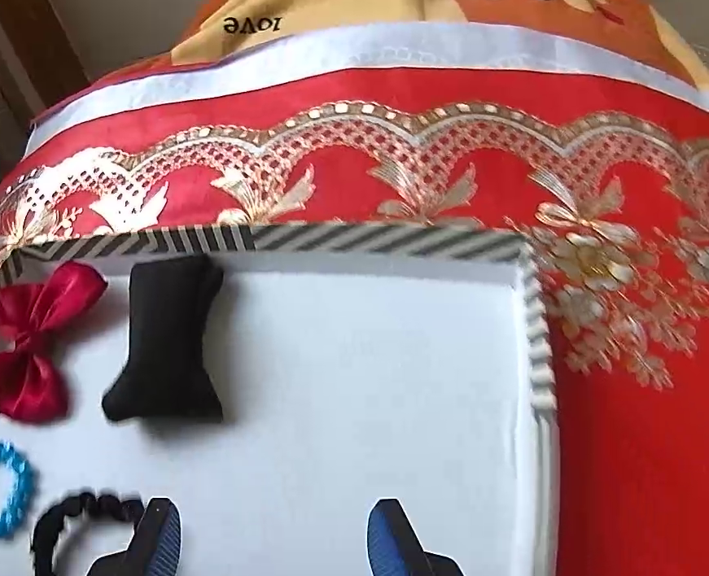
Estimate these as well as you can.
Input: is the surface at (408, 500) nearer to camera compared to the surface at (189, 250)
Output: Yes.
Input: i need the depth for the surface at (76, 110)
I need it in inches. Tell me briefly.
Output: I'd say 16.2in.
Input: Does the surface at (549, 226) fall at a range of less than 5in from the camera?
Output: No.
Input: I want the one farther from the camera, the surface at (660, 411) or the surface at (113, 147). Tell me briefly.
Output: The surface at (113, 147) is the more distant one.
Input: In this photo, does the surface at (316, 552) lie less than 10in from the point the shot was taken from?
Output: Yes.
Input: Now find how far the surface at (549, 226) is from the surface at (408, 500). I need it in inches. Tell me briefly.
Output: ~7.8in
